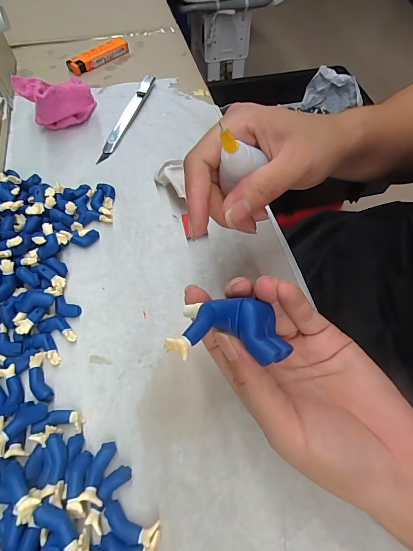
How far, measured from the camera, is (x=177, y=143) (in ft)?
1.061

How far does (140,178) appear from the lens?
0.301 metres

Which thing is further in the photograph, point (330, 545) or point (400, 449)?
point (330, 545)

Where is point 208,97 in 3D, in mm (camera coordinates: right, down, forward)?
(2, -208, 358)

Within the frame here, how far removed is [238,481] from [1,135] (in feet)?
1.165

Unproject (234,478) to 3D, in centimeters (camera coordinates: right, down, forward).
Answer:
(1.6, 11.1, 19.7)

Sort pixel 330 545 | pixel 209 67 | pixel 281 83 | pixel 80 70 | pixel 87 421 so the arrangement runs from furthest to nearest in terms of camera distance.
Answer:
pixel 209 67 → pixel 281 83 → pixel 80 70 → pixel 87 421 → pixel 330 545

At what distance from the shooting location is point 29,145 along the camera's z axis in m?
0.317

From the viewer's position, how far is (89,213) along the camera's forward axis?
27.5 cm

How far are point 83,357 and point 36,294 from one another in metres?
0.053

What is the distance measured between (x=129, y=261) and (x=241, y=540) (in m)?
0.183

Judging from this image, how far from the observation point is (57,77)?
1.276ft

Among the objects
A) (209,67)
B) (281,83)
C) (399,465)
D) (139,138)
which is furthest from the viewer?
(209,67)

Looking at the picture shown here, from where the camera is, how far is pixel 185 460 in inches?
7.98

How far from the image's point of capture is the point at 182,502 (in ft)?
0.635

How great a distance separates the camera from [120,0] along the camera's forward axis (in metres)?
0.659

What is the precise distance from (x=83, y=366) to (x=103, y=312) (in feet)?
0.124

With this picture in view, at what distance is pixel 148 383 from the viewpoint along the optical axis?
221 millimetres

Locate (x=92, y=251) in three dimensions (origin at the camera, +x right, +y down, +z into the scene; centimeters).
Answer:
(-9.2, -2.2, 26.6)

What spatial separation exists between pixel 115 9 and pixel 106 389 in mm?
822

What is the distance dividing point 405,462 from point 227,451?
0.094 metres

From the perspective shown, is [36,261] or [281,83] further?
[281,83]
